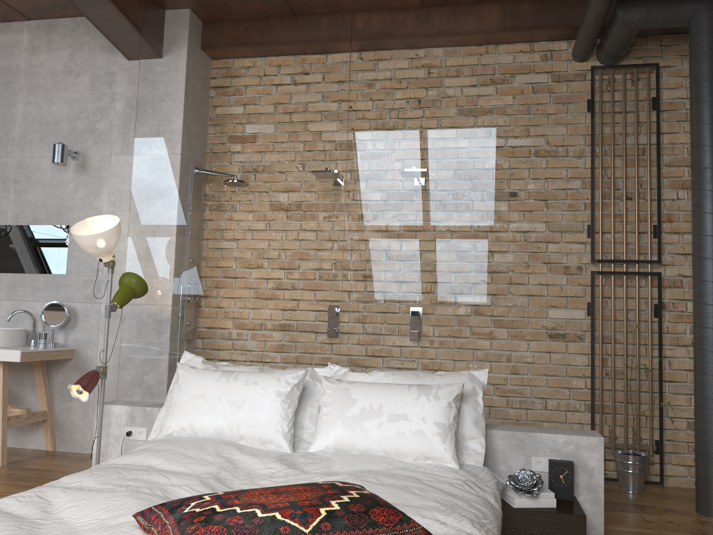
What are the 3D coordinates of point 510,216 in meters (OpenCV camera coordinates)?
(0.87, -0.29, 3.47)

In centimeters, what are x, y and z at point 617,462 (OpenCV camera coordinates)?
(169, 126, 400)

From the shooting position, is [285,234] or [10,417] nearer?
[285,234]

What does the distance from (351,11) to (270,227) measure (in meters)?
1.41

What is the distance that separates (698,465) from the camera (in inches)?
140

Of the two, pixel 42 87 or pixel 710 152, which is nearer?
pixel 710 152

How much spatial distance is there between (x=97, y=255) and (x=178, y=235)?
58cm

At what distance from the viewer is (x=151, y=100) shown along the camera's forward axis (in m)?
3.99

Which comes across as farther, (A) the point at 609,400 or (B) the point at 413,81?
(A) the point at 609,400

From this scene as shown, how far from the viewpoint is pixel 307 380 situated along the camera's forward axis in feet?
10.9

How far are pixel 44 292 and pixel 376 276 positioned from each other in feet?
9.04

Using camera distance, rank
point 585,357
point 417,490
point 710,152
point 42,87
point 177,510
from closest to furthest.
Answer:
1. point 177,510
2. point 417,490
3. point 585,357
4. point 710,152
5. point 42,87

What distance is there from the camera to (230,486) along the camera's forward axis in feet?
7.96

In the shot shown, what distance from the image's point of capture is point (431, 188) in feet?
11.7

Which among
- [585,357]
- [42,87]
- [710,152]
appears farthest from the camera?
[42,87]

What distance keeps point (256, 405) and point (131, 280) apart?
1.21m

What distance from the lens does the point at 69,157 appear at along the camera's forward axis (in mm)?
4794

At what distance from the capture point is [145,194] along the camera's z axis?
3.93m

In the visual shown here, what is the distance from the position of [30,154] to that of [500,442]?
412cm

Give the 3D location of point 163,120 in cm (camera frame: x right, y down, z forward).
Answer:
(-123, -94, 396)

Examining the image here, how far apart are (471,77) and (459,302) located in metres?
1.31

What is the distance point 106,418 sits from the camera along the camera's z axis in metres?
3.62

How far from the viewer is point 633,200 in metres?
4.27
